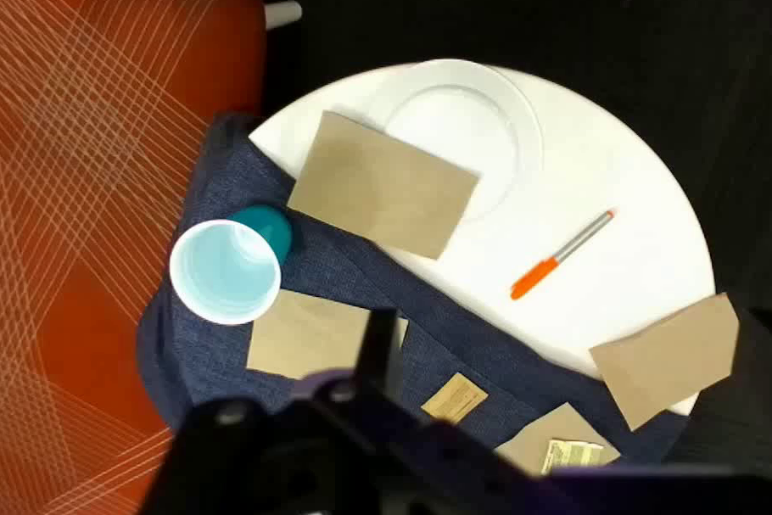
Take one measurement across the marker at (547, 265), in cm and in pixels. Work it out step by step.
Physical span ≈ 13.6 cm
Edge pixels: (511, 295), (613, 213)
Apparent span = √((613 - 511)² + (295 - 213)²) = 131 px
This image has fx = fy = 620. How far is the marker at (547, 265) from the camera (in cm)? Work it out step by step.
Distance from the camera = focal length · physical span / apparent span = 620 · 13.6 / 131 = 64.4 cm
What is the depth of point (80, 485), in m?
1.105
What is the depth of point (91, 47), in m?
0.847
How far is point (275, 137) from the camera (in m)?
0.617
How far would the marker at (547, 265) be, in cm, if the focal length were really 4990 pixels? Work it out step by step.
Distance from the camera = focal length · physical span / apparent span = 4990 · 13.6 / 131 = 518.0 cm
